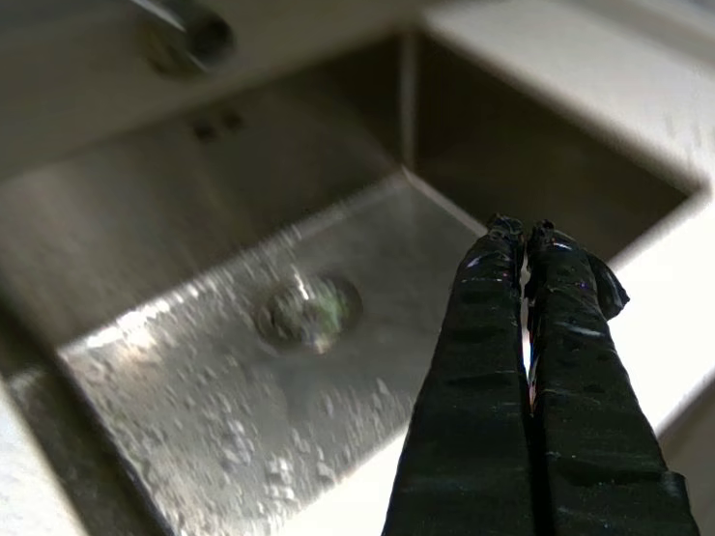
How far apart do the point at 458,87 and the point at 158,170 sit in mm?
325

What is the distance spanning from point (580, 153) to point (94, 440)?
21.24 inches

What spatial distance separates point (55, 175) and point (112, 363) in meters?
0.201

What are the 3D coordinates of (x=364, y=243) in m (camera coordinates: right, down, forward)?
(0.012, -0.029, 0.774)

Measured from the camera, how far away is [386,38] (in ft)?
2.340

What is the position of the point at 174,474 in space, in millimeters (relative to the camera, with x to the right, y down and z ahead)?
(-163, 189, 597)

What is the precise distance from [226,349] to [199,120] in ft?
0.766

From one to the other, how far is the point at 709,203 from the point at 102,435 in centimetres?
58.2

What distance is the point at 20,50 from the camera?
640 mm

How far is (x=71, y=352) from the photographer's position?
2.295 ft

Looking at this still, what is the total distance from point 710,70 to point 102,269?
25.55 inches

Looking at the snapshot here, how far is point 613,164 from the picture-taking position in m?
0.572

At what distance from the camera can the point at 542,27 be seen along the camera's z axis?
26.74 inches

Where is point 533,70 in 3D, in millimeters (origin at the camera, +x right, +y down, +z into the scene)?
(178, -198, 622)

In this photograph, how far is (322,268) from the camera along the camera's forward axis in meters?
0.755

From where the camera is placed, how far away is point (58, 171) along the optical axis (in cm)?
60.2

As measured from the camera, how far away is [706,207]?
472mm

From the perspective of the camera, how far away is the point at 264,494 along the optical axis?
1.883 feet
